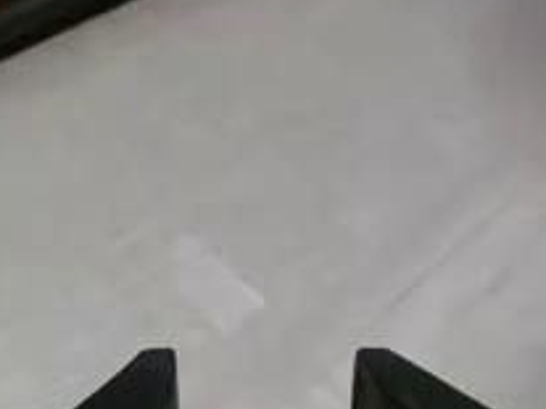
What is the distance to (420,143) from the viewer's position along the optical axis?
39.5cm

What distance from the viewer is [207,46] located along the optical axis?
16.36 inches

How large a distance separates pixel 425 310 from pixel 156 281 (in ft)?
0.338

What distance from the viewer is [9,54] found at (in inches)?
15.16

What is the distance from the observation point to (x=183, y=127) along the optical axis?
37.4 centimetres

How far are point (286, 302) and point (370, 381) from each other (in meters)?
0.224

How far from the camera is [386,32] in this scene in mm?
447

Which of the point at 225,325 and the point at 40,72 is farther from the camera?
the point at 40,72

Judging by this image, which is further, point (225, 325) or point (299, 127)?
point (299, 127)

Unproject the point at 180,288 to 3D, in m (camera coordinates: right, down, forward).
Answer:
(-0.035, 0.032, 0.317)

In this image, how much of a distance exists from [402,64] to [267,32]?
68mm

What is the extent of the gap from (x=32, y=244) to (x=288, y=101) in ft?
0.465

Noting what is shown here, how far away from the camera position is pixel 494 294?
343 millimetres

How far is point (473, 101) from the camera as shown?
1.386 ft

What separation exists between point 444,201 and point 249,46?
123mm

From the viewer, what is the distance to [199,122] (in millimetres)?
379

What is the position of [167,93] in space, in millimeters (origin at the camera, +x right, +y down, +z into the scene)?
(-49, -50, 387)

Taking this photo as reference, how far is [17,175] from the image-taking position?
1.114 feet

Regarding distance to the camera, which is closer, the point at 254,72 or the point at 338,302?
the point at 338,302

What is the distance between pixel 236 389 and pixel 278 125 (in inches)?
5.39

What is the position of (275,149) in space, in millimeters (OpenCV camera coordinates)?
(0, -24, 376)
